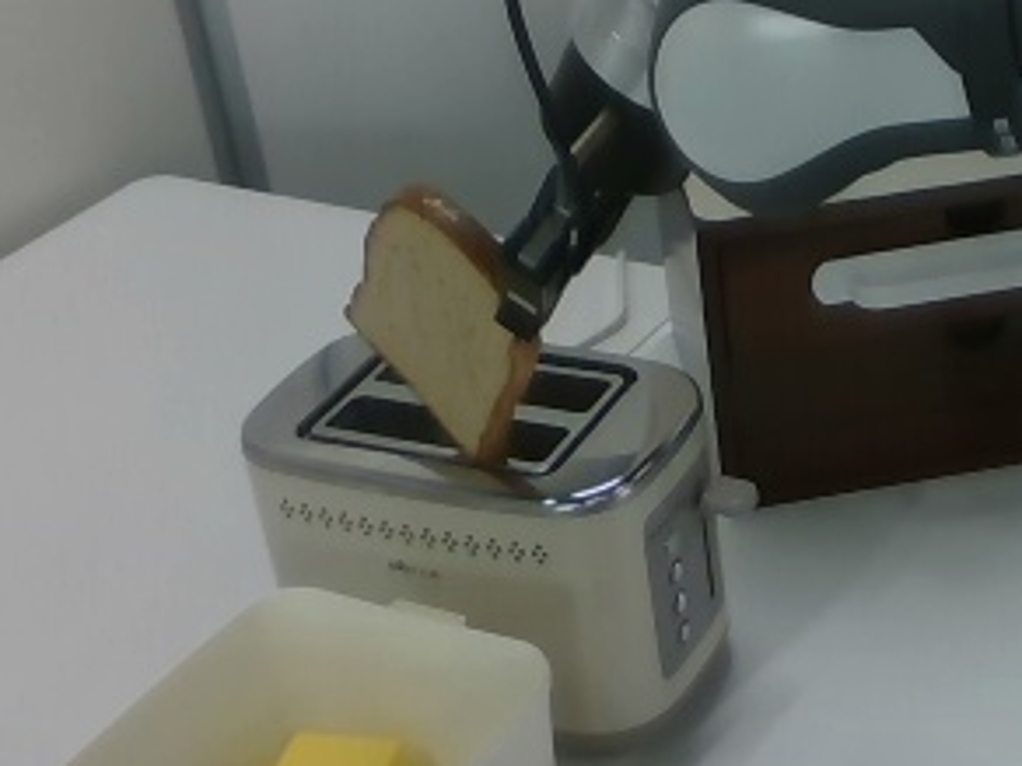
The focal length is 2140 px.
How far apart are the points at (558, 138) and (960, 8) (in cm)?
28.1
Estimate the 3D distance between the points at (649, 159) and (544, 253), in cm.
6.6
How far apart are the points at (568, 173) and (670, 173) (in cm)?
4.5
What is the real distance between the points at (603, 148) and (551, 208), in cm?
4.4
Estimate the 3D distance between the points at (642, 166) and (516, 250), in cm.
6.9
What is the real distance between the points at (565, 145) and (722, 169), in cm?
18.6
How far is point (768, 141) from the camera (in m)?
0.748
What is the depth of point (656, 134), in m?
0.916
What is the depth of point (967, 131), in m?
0.719
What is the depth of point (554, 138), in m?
0.938
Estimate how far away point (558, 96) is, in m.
0.932
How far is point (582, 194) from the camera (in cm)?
94.4
